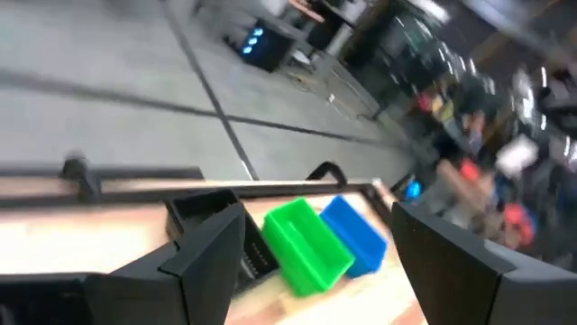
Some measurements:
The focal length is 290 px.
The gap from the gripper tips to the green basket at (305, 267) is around 37.3 cm.
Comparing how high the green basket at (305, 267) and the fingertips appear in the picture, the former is lower.
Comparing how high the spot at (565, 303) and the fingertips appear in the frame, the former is lower.
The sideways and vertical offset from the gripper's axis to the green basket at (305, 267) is 1.0 cm to the right and 25.0 cm down.
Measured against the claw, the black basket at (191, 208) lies left.
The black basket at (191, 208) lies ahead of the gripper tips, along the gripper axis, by 30.0 cm.
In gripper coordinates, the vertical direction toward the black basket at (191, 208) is down.
